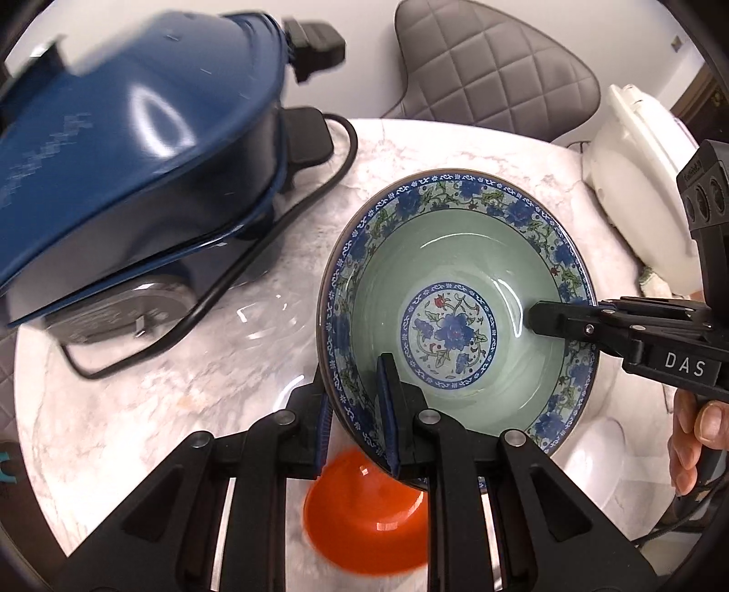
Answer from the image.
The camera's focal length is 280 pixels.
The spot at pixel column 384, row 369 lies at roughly 10.4cm from the camera.
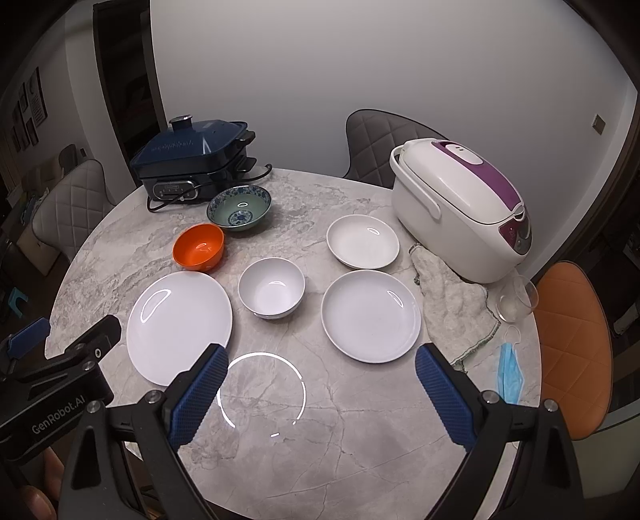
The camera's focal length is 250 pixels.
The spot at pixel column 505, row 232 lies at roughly 31.9cm from the camera.
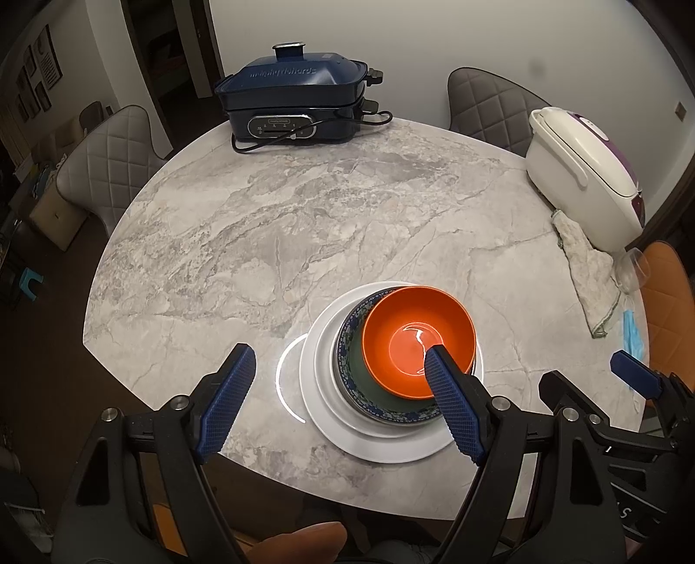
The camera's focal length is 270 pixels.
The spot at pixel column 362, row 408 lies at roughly 23.3cm from the camera.
